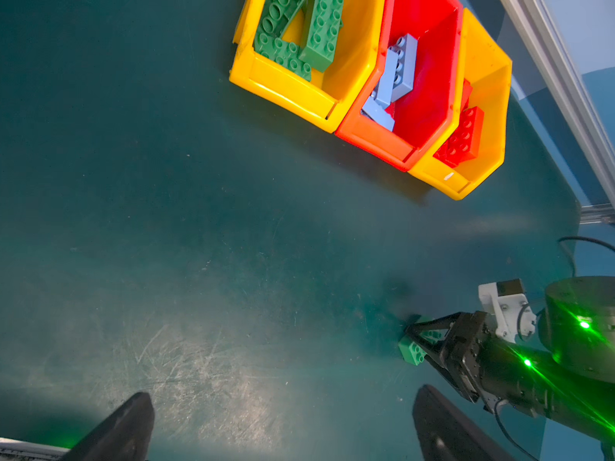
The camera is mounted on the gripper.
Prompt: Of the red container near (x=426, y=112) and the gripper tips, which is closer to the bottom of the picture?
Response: The gripper tips are closer to the bottom edge than the red container near (x=426, y=112).

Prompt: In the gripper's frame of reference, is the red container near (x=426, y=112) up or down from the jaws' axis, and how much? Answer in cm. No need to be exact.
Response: You'd move 8 cm up.

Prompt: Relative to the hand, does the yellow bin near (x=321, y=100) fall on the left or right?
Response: Looks like right.

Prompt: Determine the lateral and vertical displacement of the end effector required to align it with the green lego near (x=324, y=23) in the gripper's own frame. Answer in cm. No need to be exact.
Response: The gripper should go 5 cm right and 15 cm up.

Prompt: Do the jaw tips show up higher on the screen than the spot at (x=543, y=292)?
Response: No.

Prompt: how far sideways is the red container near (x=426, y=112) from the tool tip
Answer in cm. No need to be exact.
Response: Around 18 cm right.

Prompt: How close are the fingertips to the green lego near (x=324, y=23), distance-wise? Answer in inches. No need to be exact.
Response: Something like 12 in.

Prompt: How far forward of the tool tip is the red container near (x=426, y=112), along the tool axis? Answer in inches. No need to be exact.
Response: 11 in more.

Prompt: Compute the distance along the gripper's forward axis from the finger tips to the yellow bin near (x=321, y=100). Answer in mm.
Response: 230 mm in the pointing direction.

